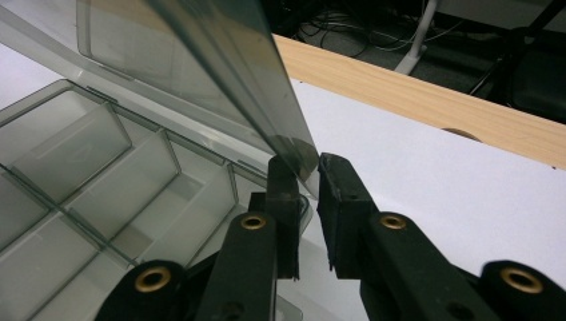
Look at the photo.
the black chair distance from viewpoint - 667mm
